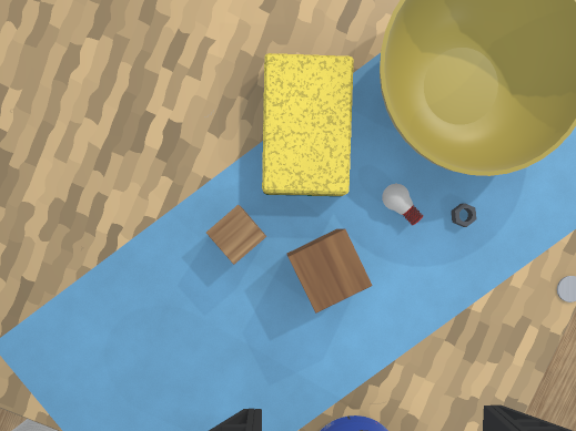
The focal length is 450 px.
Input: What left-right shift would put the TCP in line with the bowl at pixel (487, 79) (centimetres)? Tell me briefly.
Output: Looks like 13.4 centimetres right.
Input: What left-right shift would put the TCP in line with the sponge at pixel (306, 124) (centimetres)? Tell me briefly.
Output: Looks like 0.6 centimetres left.
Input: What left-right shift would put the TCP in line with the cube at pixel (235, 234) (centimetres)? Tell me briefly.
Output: Looks like 5.7 centimetres left.
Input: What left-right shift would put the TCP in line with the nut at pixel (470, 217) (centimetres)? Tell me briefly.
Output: Looks like 12.3 centimetres right.
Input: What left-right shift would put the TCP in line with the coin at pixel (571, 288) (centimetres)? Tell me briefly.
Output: Looks like 20.9 centimetres right.
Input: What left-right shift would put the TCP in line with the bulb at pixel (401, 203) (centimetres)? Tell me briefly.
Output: Looks like 6.5 centimetres right.
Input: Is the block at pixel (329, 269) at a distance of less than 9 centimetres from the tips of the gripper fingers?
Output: No
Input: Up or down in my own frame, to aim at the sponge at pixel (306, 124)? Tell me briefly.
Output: Direction: up.
